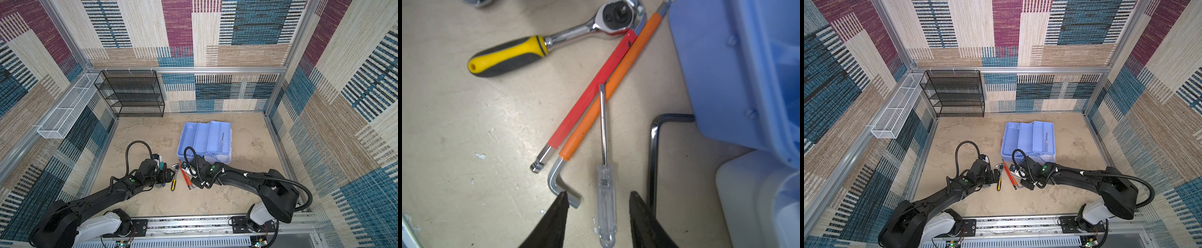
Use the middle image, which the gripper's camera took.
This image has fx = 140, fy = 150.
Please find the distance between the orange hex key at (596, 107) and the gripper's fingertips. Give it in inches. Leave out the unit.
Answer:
2.9
